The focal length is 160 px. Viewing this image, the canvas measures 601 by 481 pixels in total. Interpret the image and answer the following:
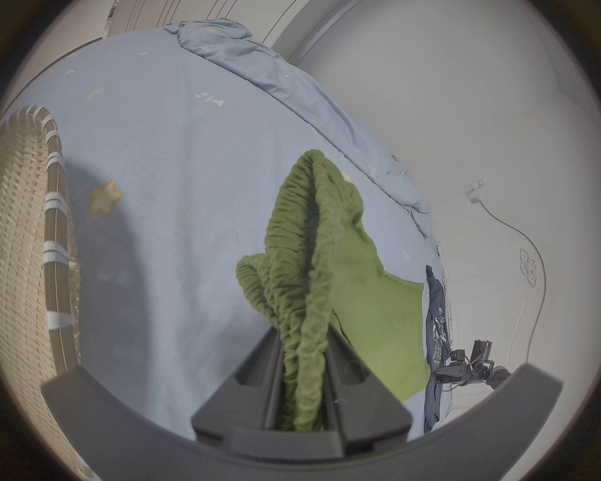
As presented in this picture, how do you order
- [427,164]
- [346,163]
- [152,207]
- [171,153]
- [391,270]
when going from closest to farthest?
[152,207] < [171,153] < [391,270] < [346,163] < [427,164]

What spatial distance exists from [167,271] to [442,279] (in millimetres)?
1208

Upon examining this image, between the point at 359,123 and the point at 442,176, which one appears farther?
the point at 442,176

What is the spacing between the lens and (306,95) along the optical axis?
0.368 meters

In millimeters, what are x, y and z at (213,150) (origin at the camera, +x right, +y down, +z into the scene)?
(-108, -111, 169)

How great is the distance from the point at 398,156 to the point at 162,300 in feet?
5.975

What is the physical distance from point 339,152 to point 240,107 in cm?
27.9

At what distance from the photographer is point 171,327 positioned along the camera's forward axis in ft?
0.300

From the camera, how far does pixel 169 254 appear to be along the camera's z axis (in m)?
0.110

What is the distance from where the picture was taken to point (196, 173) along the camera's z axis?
14.7 centimetres

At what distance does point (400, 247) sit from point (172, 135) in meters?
0.552

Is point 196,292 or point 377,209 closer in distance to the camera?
point 196,292

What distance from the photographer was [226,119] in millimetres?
202

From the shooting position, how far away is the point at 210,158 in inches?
6.45

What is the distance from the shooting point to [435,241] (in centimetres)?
96.2

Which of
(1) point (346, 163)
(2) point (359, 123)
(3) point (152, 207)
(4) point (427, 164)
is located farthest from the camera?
(4) point (427, 164)

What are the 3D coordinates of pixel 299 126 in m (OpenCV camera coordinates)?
(-0.002, -0.269, 0.333)

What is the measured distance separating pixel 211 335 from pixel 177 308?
0.034 metres

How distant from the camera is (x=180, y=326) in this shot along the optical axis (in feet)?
0.315

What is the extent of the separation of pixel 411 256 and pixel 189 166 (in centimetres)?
60.5

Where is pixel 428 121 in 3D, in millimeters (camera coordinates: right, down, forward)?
(1097, -1023, 955)

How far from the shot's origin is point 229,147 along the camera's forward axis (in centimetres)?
18.6

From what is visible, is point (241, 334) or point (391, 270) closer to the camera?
point (241, 334)
